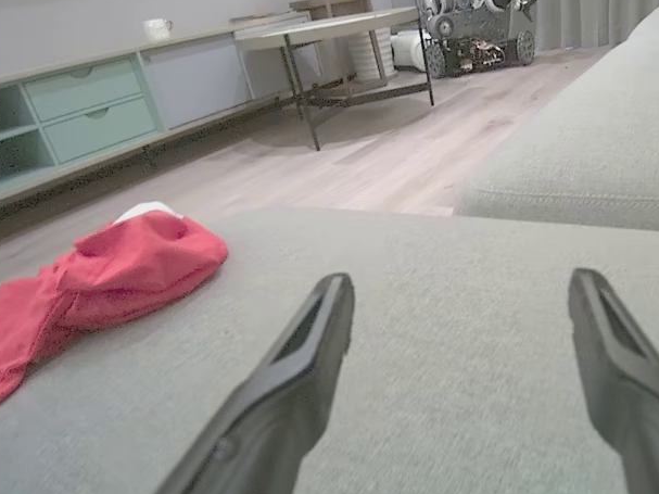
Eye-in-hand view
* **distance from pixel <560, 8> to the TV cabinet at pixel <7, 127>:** 3.13m
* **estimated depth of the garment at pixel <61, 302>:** 0.41m
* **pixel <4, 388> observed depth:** 0.39m
